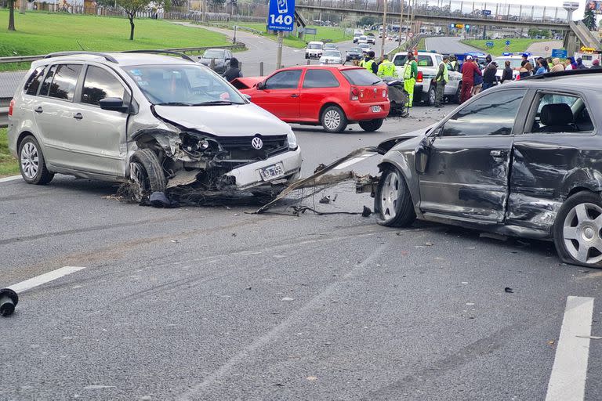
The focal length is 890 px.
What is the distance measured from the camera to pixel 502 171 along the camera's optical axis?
7910mm

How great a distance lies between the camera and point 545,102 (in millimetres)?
7844

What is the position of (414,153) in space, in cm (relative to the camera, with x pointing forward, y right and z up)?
(894, 114, 47)

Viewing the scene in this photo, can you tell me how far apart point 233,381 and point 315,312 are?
1.42m

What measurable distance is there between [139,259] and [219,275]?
1.00 meters

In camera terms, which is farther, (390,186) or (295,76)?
(295,76)

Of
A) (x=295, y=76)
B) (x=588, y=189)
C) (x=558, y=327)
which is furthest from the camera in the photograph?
(x=295, y=76)

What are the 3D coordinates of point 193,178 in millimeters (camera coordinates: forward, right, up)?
(10344, -1259, 252)

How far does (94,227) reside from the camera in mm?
9359

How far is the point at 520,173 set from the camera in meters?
7.74

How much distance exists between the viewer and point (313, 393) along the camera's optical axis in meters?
4.47

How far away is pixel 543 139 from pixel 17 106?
311 inches

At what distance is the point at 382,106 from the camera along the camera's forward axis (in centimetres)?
2155

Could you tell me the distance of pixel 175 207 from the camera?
10641mm

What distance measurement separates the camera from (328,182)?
33.5 feet

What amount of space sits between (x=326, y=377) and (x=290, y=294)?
5.82ft

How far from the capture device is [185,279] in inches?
272

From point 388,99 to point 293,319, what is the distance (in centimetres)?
1663

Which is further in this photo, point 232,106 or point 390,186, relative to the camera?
point 232,106

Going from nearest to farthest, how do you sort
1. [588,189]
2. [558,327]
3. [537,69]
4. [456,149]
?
[558,327], [588,189], [456,149], [537,69]

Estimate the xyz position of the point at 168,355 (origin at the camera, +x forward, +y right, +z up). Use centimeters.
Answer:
(505, -76, -89)

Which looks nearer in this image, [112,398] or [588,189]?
[112,398]

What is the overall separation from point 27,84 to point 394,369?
30.2 ft
